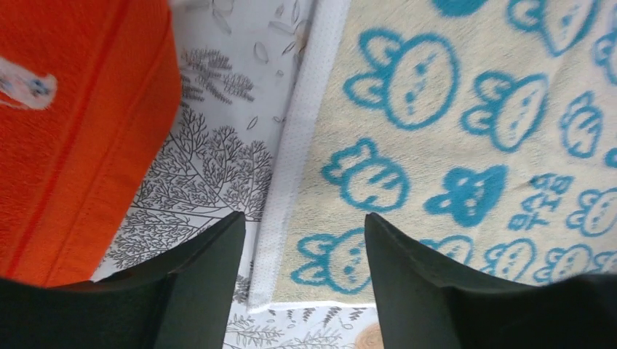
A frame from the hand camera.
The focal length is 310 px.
Distance from the fingertips to the bunny-printed teal towel located at column 463, row 145: twelve centimetres.
The side of the gripper that the orange-red towel located at column 91, row 78 is on is the left.
The approach depth from the fingertips to the orange-red towel located at column 91, row 78 is about two centimetres.
